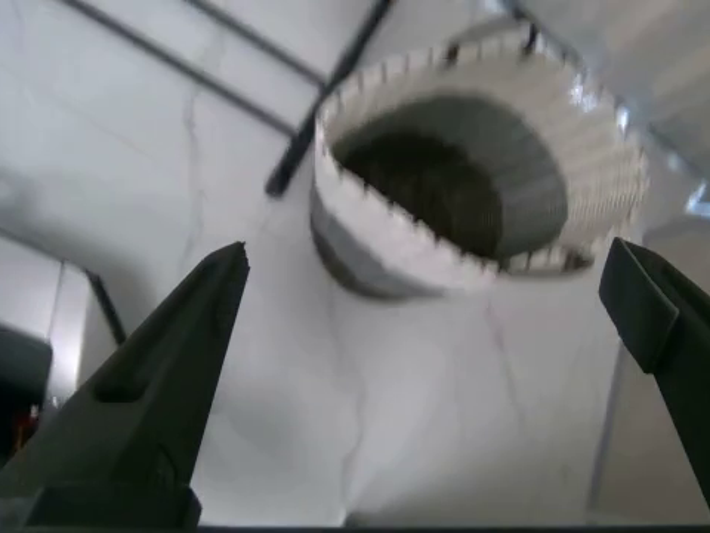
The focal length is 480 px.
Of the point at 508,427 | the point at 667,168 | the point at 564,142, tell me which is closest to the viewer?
the point at 564,142

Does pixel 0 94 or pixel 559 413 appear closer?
pixel 0 94

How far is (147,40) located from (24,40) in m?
0.19

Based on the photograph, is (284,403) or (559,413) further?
(559,413)

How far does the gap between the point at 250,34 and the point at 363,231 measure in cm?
59.4

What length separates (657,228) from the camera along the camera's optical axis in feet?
4.46

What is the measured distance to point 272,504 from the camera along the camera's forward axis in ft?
2.83

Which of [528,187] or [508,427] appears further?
[508,427]

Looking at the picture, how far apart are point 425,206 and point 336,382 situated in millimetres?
421

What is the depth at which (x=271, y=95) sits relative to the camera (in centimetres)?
98.8

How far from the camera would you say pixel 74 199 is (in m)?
0.83

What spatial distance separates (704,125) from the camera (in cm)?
131.0

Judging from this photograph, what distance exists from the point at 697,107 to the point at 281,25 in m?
1.14

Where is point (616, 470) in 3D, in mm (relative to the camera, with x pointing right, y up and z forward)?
(622, -485, 1087)

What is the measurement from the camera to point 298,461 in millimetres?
892

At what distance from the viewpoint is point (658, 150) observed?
143.0 centimetres

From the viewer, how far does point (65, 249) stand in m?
0.82

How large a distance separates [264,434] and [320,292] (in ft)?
0.93

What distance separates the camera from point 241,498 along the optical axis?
84.9cm

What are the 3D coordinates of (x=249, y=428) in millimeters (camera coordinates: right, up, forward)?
(-188, -291, 871)

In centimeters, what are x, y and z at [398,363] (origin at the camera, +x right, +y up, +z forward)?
(9.1, -20.1, 99.0)

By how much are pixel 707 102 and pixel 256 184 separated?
4.015ft

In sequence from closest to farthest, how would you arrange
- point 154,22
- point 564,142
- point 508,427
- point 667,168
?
point 564,142, point 154,22, point 508,427, point 667,168
